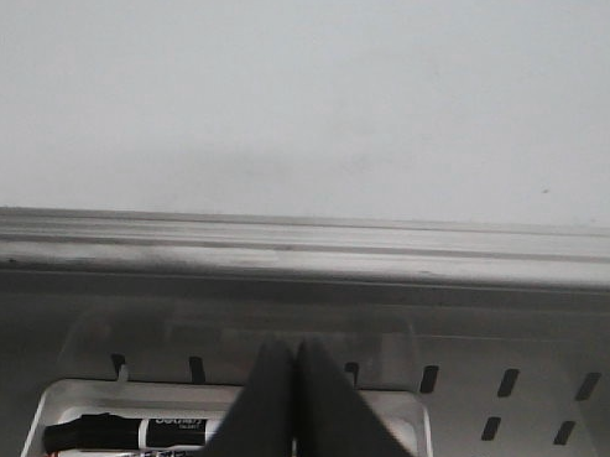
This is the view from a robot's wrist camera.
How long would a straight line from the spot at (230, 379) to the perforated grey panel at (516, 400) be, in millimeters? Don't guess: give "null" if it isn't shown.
About 149 mm

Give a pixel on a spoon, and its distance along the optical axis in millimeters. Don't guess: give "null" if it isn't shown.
null

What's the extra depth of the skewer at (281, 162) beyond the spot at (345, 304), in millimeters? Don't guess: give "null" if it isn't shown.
null

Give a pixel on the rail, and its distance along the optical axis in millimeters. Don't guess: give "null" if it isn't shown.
(293, 247), 197 mm

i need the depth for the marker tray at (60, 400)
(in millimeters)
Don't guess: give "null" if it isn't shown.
About 326 mm

